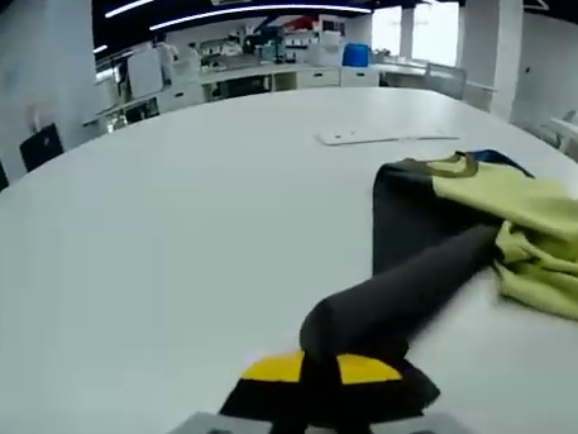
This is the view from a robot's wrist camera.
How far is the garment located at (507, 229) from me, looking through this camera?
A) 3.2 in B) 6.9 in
B
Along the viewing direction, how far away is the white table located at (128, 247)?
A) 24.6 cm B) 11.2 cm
A
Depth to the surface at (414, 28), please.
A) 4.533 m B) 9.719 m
A
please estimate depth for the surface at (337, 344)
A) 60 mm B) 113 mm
B
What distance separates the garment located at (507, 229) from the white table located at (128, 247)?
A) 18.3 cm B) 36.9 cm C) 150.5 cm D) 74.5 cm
B
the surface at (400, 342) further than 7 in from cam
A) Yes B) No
B
